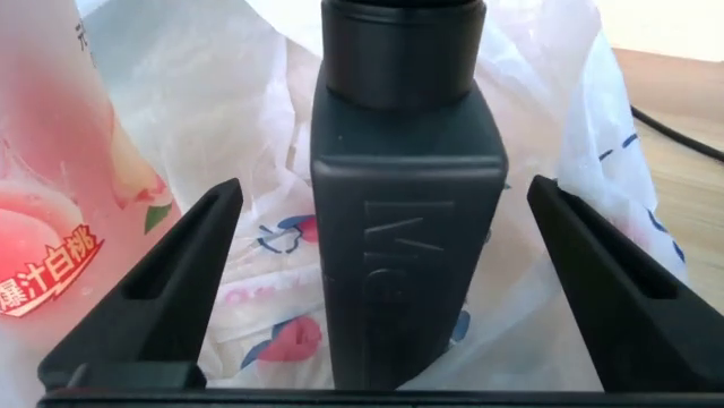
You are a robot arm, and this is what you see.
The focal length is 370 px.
Prompt: distance camera the point at 25,39
(Unit: cm) Roughly is fine.
Response: 8 cm

Prompt: how far is the point at 660,272 from the point at 293,348 in real life
(Unit: cm) Roughly is fine.
Response: 12 cm

Prompt: From where this photo was taken, how far away is the point at 293,348, in cm? Roughly is fine.
Response: 14 cm

